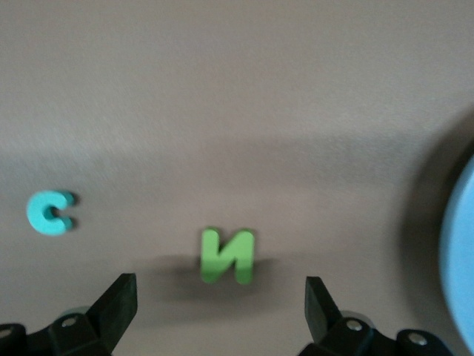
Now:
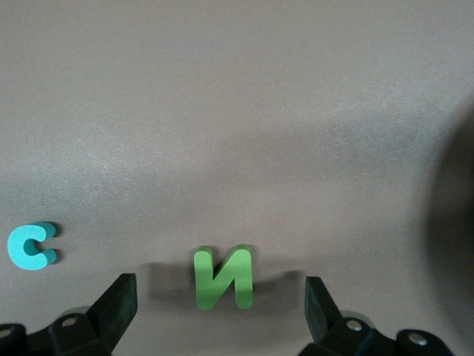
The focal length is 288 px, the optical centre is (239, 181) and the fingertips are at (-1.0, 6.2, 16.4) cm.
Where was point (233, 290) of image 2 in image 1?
[234, 267]
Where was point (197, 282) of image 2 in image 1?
[203, 256]
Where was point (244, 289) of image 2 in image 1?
[243, 268]
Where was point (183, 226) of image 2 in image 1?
[193, 207]
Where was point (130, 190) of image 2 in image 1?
[148, 170]
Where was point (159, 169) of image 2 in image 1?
[177, 154]
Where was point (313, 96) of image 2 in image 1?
[321, 104]
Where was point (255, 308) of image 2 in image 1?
[252, 284]
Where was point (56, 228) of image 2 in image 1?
[75, 198]
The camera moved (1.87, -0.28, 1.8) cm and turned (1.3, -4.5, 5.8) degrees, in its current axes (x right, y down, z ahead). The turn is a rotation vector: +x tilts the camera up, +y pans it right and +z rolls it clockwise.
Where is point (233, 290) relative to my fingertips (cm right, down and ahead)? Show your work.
Same point in image 1: (234, 267)
Lens distortion: small
With the camera's turn undone = (234, 267) rotated by (-1.3, 4.5, -5.8) degrees = (266, 273)
Parallax in x = 266 - 233 = 33 px
Pixels from centre = 266 - 239 = 27 px
Depth = (focal length · move right - pixels from centre · move ahead) / parallax = (288 · 1.87 - 27 · 1.8) / 33 = (538.56 - 48.6) / 33 = 489.96 / 33 = 14.8 cm
Right of the camera = (x - centre x) · depth / focal length = (233 - 239) · 14.8 / 288 = -0.3 cm
Down from the camera = (y - centre y) · depth / focal length = (290 - 181) · 14.8 / 288 = 5.6 cm
From the fingertips = (right, down, depth) - fingertips = (-0.3, 5.6, 14.8) - (-1.0, 6.2, 16.4) = (0.7, -0.6, -1.6) cm
Between the fingers? yes
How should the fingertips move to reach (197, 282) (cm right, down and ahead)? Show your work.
Same point in image 1: (203, 256)
Lens distortion: small
With the camera's turn undone = (203, 256) rotated by (-1.3, 4.5, -5.8) degrees = (234, 265)
Parallax in x = 234 - 197 = 37 px
Pixels from centre = 234 - 239 = -5 px
Depth = (focal length · move right - pixels from centre · move ahead) / parallax = (288 · 1.87 - (-5) · 1.8) / 37 = (538.56 - (-9)) / 37 = 547.56 / 37 = 14.8 cm
Right of the camera = (x - centre x) · depth / focal length = (197 - 239) · 14.8 / 288 = -2.2 cm
Down from the camera = (y - centre y) · depth / focal length = (282 - 181) · 14.8 / 288 = 5.2 cm
From the fingertips = (right, down, depth) - fingertips = (-2.2, 5.2, 14.8) - (-1.0, 6.2, 16.4) = (-1.2, -1.0, -1.6) cm
Between the fingers? maybe
